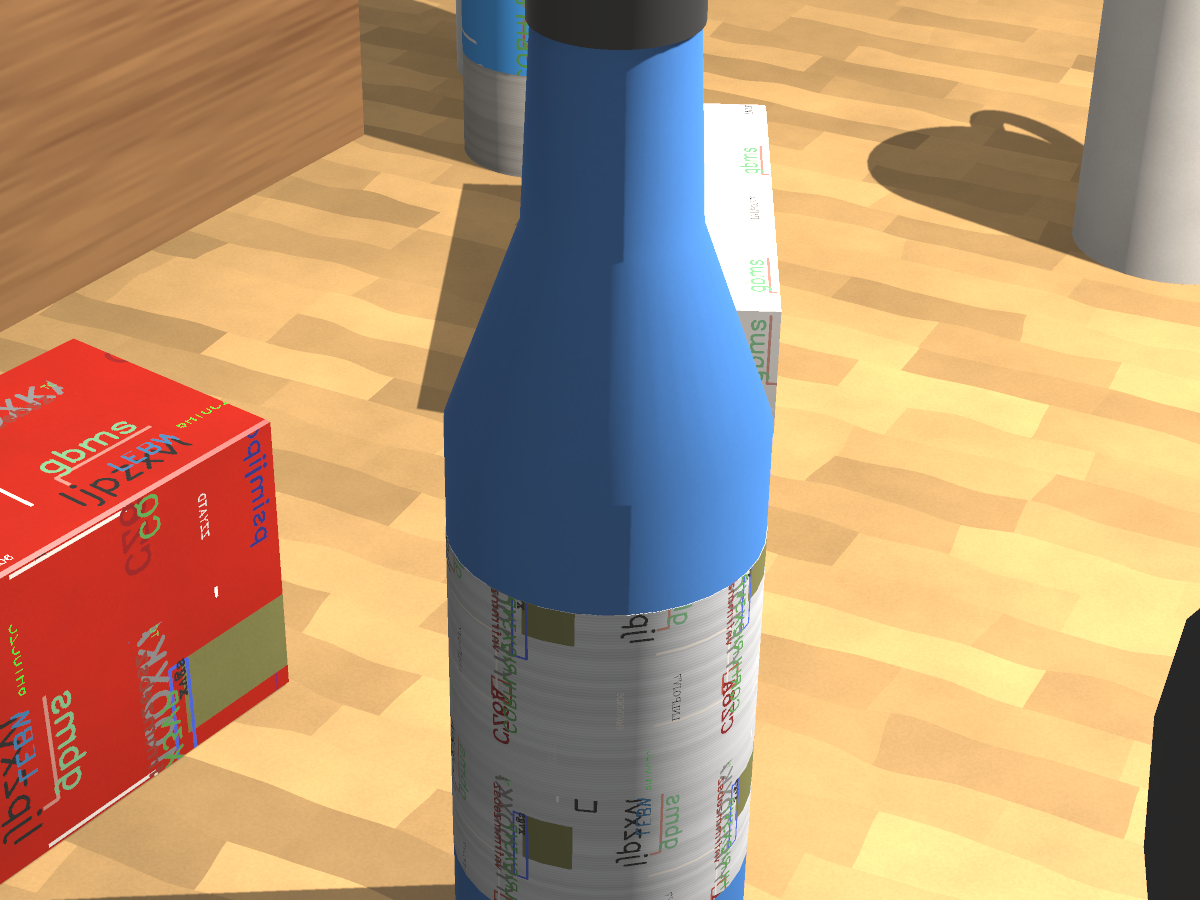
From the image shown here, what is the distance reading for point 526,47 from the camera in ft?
2.637

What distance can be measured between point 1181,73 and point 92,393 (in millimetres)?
380

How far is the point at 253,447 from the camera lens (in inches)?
20.59

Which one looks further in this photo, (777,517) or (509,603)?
(777,517)

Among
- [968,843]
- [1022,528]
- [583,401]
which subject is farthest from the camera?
[1022,528]

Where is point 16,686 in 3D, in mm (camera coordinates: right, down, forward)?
(-126, 51, 483)

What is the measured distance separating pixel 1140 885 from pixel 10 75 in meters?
0.416

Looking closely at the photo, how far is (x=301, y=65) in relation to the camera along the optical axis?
0.816 meters

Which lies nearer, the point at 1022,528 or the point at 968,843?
the point at 968,843

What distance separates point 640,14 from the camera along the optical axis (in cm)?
35.3

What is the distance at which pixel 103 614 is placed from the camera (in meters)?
0.499

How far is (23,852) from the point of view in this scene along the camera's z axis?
50.2cm

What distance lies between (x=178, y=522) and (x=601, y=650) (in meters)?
0.148

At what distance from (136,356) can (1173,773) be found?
43.6 cm

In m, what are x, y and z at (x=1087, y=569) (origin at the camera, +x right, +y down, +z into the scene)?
(0.133, 0.033, 0.614)

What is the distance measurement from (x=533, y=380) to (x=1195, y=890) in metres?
0.135

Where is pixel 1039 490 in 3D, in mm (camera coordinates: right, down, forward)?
(127, 12, 649)

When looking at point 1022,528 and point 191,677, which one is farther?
point 1022,528

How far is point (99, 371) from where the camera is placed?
54.3 centimetres

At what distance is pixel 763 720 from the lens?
1.821 ft

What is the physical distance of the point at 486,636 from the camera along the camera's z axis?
40.8 centimetres

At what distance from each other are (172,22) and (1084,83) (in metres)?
0.380

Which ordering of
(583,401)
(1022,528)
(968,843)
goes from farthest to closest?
(1022,528) > (968,843) > (583,401)
